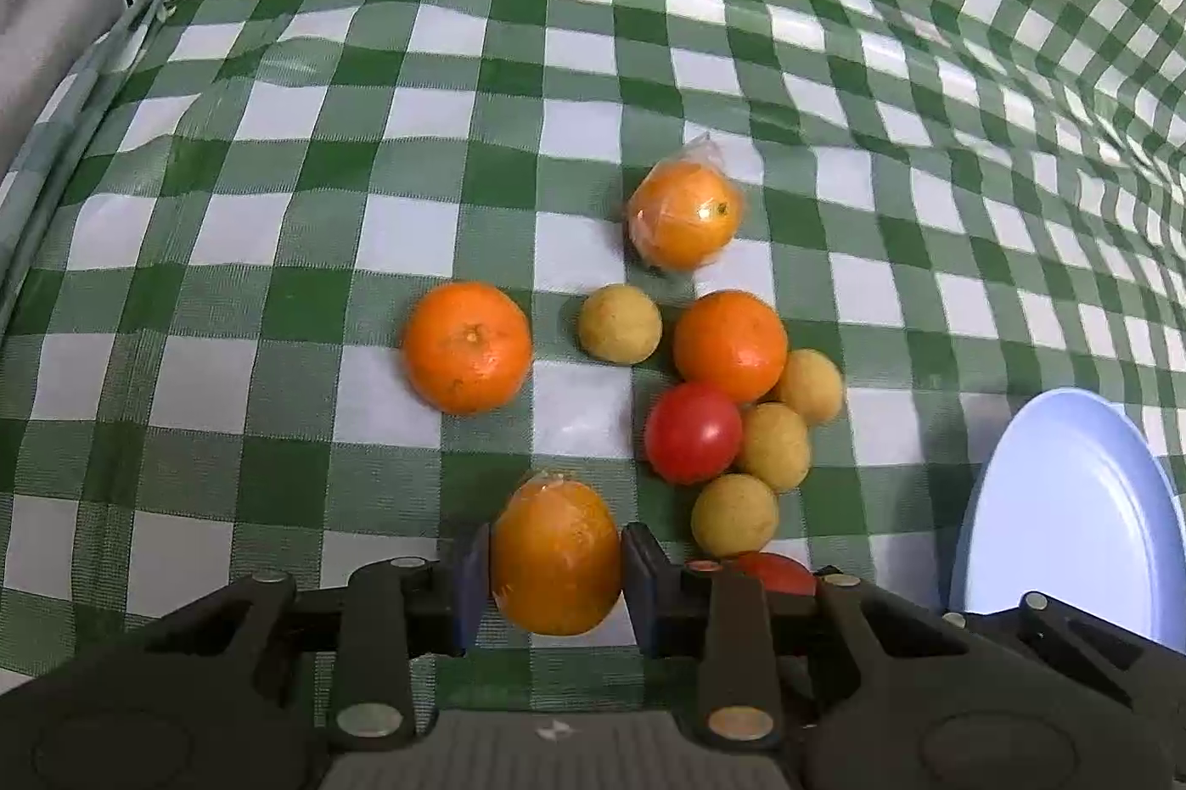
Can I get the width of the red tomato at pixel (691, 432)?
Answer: 3.1 cm
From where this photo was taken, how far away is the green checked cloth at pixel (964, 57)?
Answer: 32.9 cm
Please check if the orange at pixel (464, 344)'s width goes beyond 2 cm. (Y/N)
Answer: Y
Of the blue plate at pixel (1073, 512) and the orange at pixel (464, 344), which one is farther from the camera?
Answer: the blue plate
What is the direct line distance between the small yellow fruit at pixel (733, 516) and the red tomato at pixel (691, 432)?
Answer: 2.8 cm
